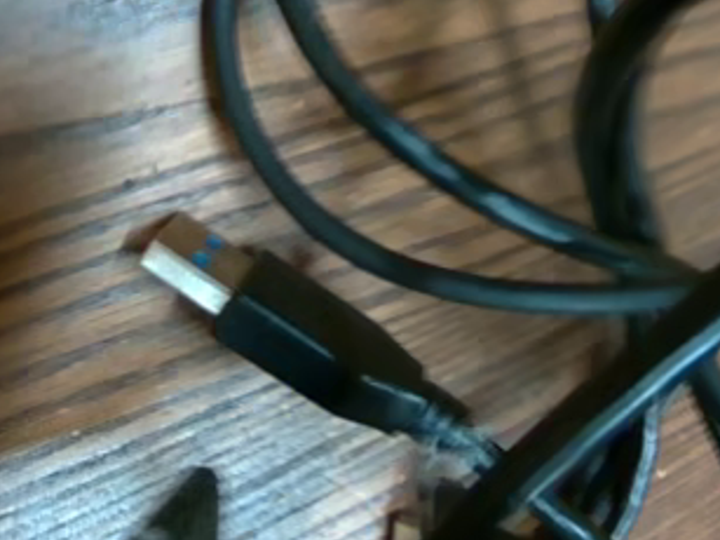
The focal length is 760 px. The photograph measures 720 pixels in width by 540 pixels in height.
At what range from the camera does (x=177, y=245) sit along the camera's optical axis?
0.339 ft

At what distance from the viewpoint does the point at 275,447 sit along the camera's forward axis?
12.1 centimetres

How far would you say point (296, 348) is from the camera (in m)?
0.101

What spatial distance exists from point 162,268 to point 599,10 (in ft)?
0.283

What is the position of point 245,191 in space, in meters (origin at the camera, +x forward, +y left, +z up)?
(0.109, 0.017, 0.011)

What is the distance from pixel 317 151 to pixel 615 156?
0.049 metres

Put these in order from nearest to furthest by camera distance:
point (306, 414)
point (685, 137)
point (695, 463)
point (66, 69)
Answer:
point (66, 69), point (306, 414), point (685, 137), point (695, 463)

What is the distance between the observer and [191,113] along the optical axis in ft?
0.339

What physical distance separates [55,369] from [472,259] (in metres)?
0.069

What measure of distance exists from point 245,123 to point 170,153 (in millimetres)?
11

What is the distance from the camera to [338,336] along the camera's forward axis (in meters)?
0.103

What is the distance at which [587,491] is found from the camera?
0.490 feet

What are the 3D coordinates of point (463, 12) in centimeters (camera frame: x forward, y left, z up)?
(12.0, -1.6, 4.1)

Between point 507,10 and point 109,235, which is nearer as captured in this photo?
point 109,235

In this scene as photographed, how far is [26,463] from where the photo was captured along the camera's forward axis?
103mm

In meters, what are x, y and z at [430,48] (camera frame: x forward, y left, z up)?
(0.118, -0.011, 0.035)

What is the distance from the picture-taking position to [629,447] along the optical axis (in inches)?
5.85

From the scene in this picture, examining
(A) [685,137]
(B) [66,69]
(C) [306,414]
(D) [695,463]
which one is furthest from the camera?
(D) [695,463]

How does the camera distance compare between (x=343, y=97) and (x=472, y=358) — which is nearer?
(x=343, y=97)

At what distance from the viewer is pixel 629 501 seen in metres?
0.151

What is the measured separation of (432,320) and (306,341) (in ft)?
0.115

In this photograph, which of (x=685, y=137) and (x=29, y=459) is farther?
(x=685, y=137)
